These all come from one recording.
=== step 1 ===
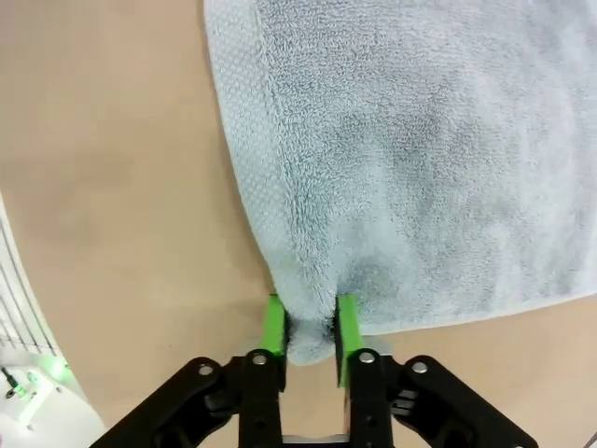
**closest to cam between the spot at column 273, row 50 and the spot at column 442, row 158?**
Looks like the spot at column 273, row 50.

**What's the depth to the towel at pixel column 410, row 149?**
About 124 millimeters.

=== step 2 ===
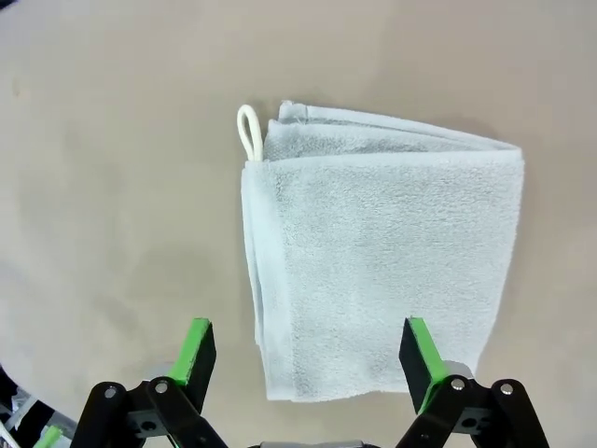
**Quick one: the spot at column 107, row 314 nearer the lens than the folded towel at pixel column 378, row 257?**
No.

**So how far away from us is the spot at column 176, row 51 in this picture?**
Around 204 millimeters.

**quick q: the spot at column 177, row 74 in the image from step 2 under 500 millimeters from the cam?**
Yes.

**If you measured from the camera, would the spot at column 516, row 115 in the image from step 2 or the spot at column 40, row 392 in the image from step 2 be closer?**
the spot at column 516, row 115 in the image from step 2

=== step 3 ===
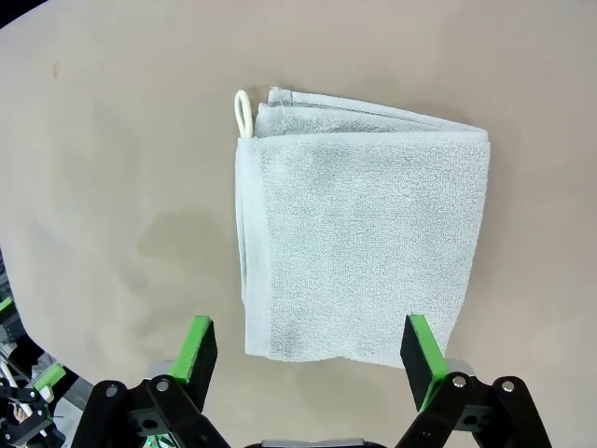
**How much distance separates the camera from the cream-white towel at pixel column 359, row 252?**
It's roughly 234 millimeters from the lens.

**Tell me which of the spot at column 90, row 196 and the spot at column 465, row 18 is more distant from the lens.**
The spot at column 90, row 196, by depth.

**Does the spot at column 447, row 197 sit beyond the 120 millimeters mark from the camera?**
Yes.

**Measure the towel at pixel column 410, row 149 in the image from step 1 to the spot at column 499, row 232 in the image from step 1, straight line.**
About 62 millimeters, straight-line.

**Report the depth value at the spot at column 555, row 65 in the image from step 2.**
Its depth is about 161 millimeters.

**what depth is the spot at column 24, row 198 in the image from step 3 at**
About 376 millimeters.

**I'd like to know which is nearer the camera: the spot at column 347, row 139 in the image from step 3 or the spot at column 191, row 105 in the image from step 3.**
The spot at column 347, row 139 in the image from step 3 is closest.

